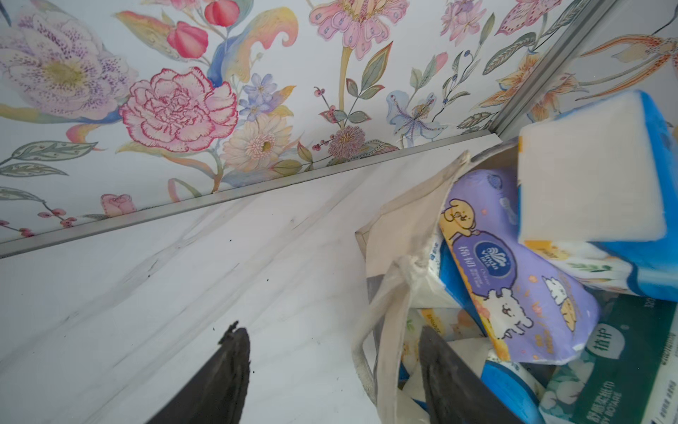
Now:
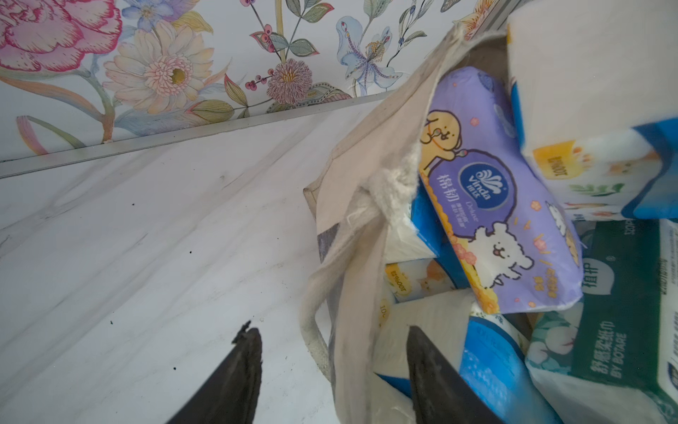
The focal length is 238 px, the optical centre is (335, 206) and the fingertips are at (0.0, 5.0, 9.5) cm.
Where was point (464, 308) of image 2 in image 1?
[483, 353]
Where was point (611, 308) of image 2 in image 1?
[616, 371]
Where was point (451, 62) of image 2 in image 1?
[464, 172]
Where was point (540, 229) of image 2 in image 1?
[537, 298]
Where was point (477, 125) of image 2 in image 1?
[486, 214]
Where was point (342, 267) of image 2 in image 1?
[383, 310]
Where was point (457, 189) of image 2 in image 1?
[473, 258]
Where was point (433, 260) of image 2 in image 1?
[462, 310]
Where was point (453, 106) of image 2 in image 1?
[468, 198]
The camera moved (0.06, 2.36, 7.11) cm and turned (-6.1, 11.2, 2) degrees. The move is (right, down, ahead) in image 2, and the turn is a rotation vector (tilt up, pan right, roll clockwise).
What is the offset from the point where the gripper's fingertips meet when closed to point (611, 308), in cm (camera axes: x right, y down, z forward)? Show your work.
In image 1: (616, 371)
Lens distortion: small
With the camera's turn undone = (616, 371) rotated by (6.1, -11.2, -2) degrees = (517, 305)
Disparity in x = 517 - 611 = -94 px
Pixels from centre = 517 - 335 = 182 px
Depth = (focal length * move right - pixels from centre * move ahead) / disparity = (238 * 0.06 - 182 * 7.11) / (-94) = (14.28 - 1294.02) / (-94) = -1279.74 / (-94) = 13.6 cm
Right of the camera ~ 15.8 cm
Down from the camera ~ 5.5 cm
From the fingertips = (right, down, depth) - fingertips = (15.8, 5.5, 13.6) - (0.0, 5.0, 9.5) = (15.8, 0.5, 4.1) cm
Would closing now pinch that exact spot? no
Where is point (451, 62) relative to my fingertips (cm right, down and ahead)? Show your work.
In image 1: (464, 172)
Lens distortion: small
With the camera's turn undone = (464, 172) rotated by (6.1, -11.2, -2) degrees = (409, 146)
Disparity in y = 146 - 62 = 84 px
Pixels from centre = 146 - 206 = -60 px
Depth = (focal length * move down - pixels from centre * move ahead) / disparity = (238 * 2.36 - (-60) * 7.11) / 84 = (561.68 - (-426.6)) / 84 = 988.28 / 84 = 11.8 cm
Right of the camera ~ 5.7 cm
Down from the camera ~ -6.7 cm
From the fingertips = (right, down, depth) - fingertips = (5.7, -6.7, 11.8) - (0.0, 5.0, 9.5) = (5.7, -11.7, 2.3) cm
Would closing now pinch that exact spot? no
